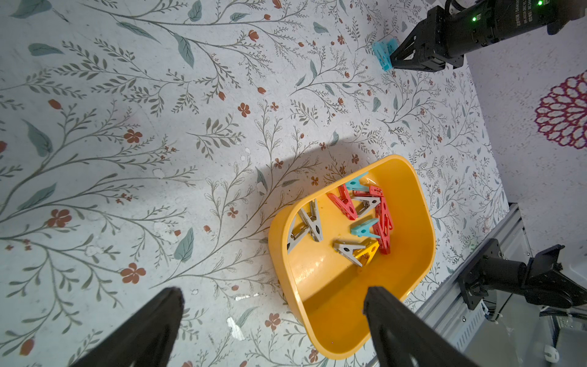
The distance between the camera and the surface at (115, 335) comes out to 6.1 cm.
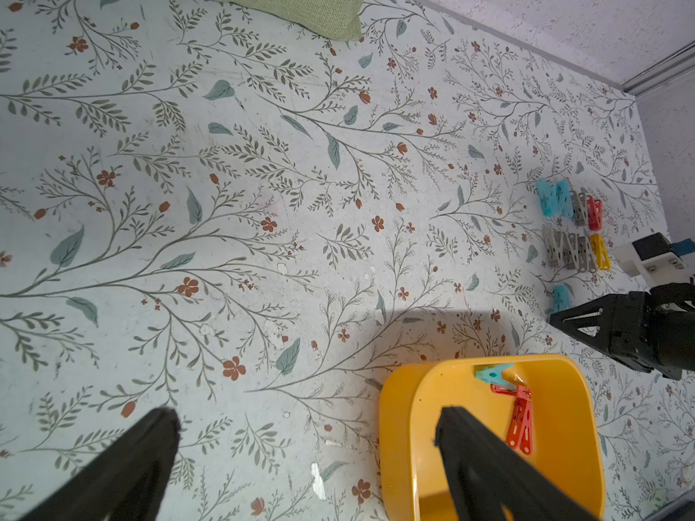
The distance between the camera and the surface at (643, 315) comes out to 36.7 cm.
